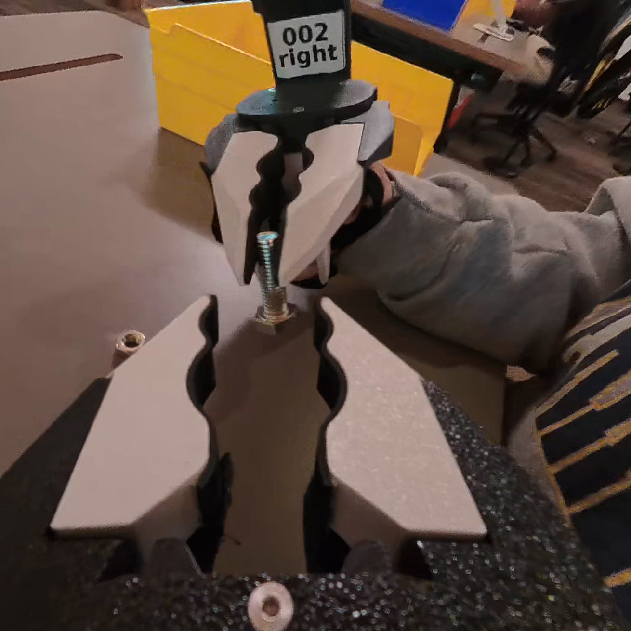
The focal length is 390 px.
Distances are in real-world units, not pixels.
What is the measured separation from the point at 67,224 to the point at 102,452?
279mm

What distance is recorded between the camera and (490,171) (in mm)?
2795

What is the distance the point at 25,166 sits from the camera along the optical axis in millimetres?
314

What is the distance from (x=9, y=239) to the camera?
0.831 feet

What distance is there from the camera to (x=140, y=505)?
60mm

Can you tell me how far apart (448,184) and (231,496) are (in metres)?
0.259

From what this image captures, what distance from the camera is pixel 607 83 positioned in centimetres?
268.6

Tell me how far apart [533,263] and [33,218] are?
14.59 inches

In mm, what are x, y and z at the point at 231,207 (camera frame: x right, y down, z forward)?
(-34, -42, 151)

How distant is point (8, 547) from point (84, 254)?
0.259 metres

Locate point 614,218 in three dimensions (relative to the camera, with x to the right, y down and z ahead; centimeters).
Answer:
(21.8, -7.0, 32.5)

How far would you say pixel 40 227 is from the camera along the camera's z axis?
27.1 centimetres

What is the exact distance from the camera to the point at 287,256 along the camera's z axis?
5.30 inches

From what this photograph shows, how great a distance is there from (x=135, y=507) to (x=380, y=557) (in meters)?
0.040

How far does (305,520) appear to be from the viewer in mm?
190

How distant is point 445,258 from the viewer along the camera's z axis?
29.1 centimetres

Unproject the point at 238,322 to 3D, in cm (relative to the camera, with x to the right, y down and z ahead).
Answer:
(-5.6, 0.6, 26.9)

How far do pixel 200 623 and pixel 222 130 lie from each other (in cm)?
21.4
